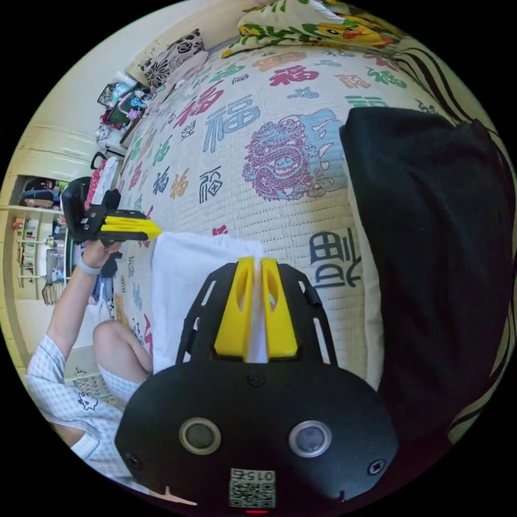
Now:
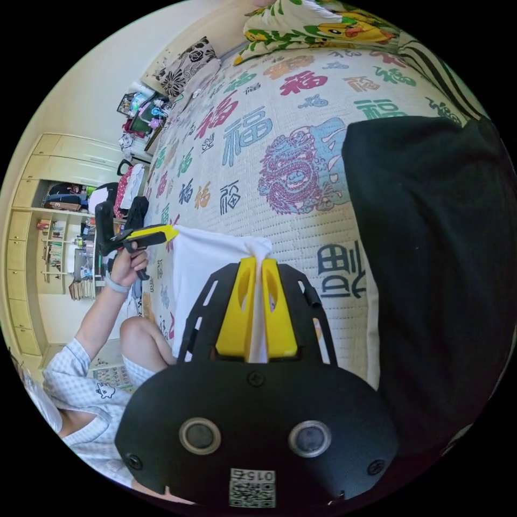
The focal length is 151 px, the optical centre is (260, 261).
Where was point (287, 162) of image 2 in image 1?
[276, 148]
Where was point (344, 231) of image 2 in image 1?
[337, 218]
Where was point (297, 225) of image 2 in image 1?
[286, 212]
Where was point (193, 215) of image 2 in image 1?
[168, 205]
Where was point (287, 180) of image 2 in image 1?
[275, 166]
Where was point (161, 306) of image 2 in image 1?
[133, 307]
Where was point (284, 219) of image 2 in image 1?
[272, 206]
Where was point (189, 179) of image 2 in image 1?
[165, 167]
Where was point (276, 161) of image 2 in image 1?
[263, 147]
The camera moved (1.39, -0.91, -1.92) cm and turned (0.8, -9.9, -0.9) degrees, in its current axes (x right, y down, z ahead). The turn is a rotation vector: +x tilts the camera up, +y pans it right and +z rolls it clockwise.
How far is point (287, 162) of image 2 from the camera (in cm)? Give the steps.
In image 1: (276, 148)
Lens distortion: too large to triangulate
Depth by eye ≈ 18.6 cm
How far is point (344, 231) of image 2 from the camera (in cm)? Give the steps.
In image 1: (337, 218)
Lens distortion: too large to triangulate
Depth by eye ≈ 14.9 cm
